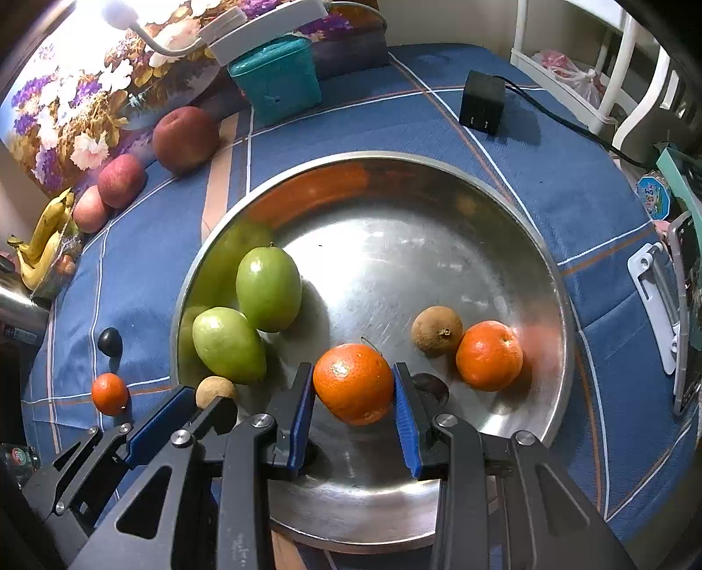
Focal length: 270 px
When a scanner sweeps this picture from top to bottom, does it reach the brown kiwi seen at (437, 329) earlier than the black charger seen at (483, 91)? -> no
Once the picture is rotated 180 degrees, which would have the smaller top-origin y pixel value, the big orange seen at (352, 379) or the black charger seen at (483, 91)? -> the big orange
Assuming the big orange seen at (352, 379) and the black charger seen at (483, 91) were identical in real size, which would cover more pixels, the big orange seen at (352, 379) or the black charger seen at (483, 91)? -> the big orange
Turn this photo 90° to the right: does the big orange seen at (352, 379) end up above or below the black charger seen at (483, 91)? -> above
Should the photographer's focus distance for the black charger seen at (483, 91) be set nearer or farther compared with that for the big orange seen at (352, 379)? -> farther
